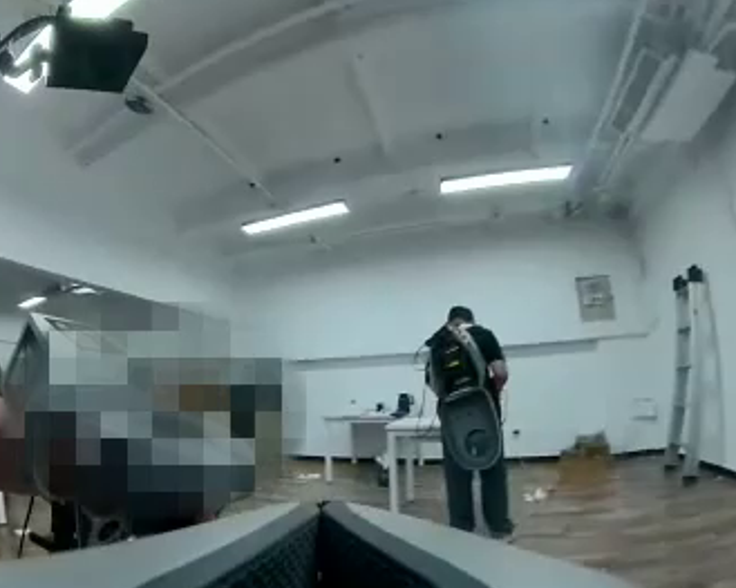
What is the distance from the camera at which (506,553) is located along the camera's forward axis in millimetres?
68

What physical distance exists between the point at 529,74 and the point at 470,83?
559mm

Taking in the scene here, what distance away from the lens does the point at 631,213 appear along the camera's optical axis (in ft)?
16.146

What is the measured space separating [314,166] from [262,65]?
1428mm

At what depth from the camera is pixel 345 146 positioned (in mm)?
3678

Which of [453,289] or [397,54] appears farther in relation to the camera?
[453,289]

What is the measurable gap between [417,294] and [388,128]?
2.506 meters

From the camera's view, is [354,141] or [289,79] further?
[354,141]

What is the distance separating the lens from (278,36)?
2.388 m

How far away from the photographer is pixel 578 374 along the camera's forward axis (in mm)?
4502

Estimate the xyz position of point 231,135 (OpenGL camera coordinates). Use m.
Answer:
(-1.410, 1.739, -3.327)

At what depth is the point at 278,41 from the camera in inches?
95.51

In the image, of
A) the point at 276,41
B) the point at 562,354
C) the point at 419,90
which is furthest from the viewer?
the point at 562,354

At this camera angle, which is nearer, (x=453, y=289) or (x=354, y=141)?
(x=354, y=141)

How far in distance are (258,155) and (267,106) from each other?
0.721 meters

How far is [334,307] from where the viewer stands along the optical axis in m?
5.391

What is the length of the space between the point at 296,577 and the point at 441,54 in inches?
137.14

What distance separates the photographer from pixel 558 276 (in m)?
4.893

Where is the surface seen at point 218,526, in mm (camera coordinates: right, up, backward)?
(-42, -66, -76)

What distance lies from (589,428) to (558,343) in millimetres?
1315

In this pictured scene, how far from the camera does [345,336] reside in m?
5.211

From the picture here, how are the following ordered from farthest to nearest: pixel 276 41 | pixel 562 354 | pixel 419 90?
1. pixel 562 354
2. pixel 419 90
3. pixel 276 41

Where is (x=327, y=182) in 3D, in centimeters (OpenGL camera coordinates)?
(-49.1, 142.8, -422.8)
